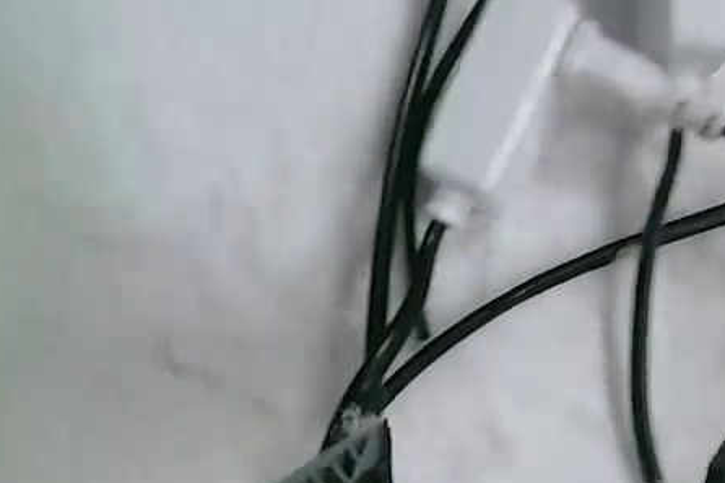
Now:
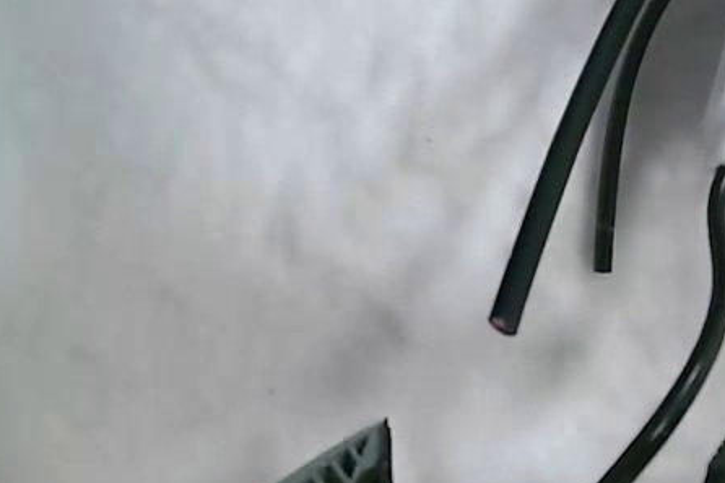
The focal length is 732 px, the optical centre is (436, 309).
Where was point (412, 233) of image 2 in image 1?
[262, 340]
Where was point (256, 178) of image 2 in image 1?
[128, 320]
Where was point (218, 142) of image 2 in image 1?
[94, 297]
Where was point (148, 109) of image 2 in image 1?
[33, 281]
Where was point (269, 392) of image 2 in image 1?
out of view
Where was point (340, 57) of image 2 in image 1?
[179, 212]
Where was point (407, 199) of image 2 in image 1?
[253, 314]
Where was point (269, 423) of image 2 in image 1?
out of view
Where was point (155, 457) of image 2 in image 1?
out of view
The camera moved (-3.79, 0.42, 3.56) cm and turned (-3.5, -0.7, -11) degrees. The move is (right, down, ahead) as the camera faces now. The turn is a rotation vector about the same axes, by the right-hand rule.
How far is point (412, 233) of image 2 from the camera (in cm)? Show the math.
In image 1: (262, 340)
Lens distortion: small
Without the rotation = (262, 340) rotated by (3.5, 0.7, 11) degrees = (273, 263)
Parallax in x = 273 - 412 = -139 px
Pixels from centre = 273 - 436 = -163 px
Depth = (focal length * move right - pixels from centre * move ahead) / parallax = (732 * (-3.79) - (-163) * 3.56) / (-139) = (-2774.28 - (-580.28)) / (-139) = -2194 / (-139) = 15.8 cm
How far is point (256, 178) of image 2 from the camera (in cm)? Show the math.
In image 1: (128, 320)
Lens distortion: small
Without the rotation = (128, 320) rotated by (3.5, 0.7, 11) degrees = (145, 218)
Parallax in x = 145 - 256 = -111 px
Pixels from centre = 145 - 436 = -291 px
Depth = (focal length * move right - pixels from centre * move ahead) / parallax = (732 * (-3.79) - (-291) * 3.56) / (-111) = (-2774.28 - (-1035.96)) / (-111) = -1738.32 / (-111) = 15.7 cm
